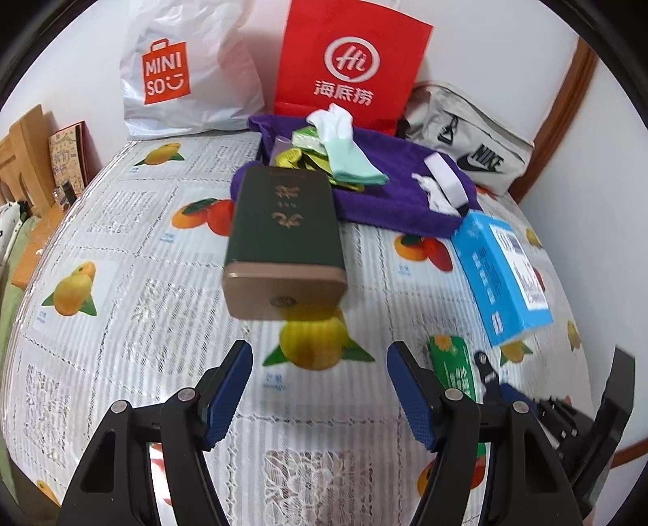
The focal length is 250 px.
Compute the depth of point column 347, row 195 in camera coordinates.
Around 243mm.
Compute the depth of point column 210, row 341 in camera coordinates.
Around 172mm.
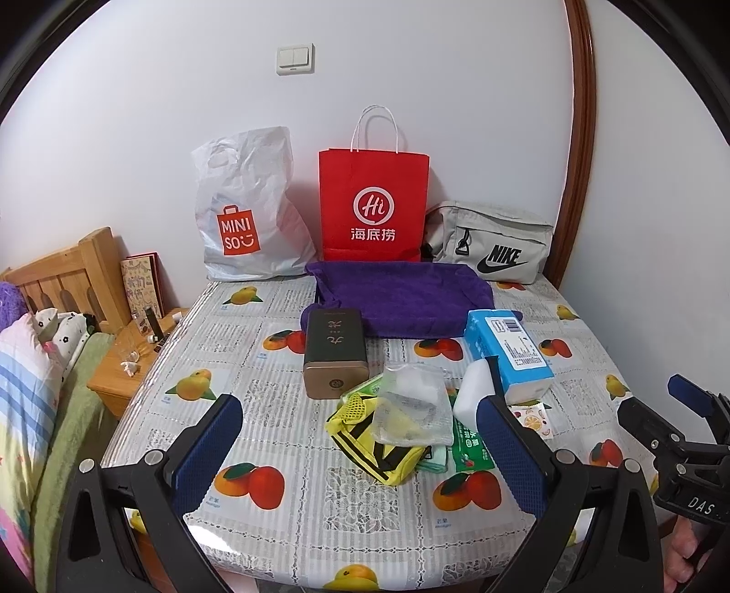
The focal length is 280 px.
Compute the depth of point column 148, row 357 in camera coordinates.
Around 611mm.
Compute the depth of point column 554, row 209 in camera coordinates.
Around 674mm.
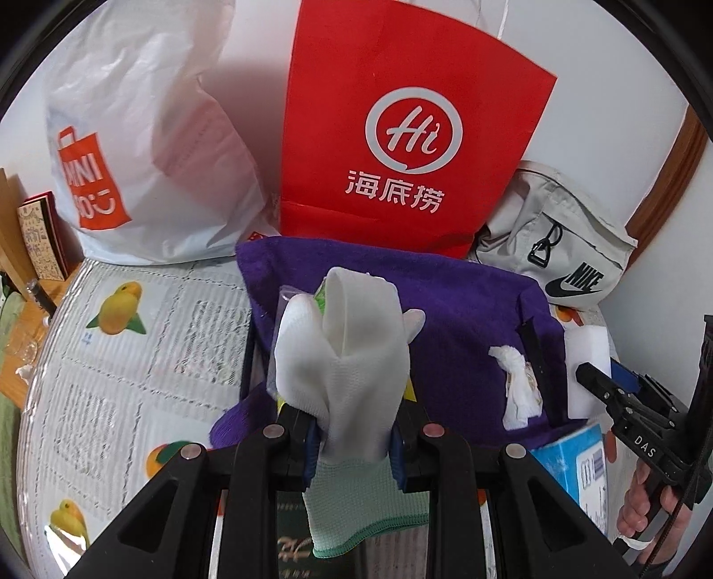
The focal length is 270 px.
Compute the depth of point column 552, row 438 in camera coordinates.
Around 182mm.
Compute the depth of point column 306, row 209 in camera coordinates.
Around 272mm.
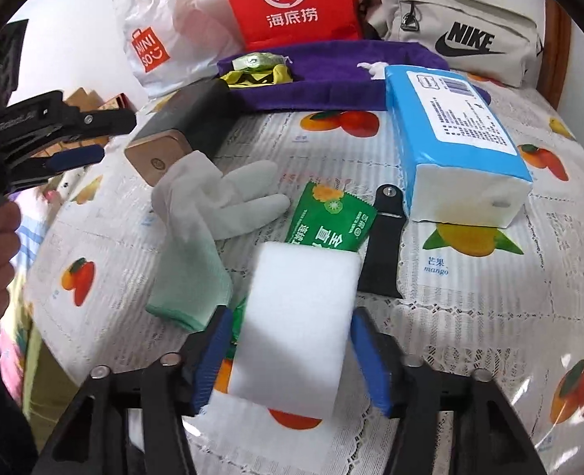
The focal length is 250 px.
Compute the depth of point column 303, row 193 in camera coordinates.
Around 178mm.
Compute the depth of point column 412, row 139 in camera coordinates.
Around 131mm.
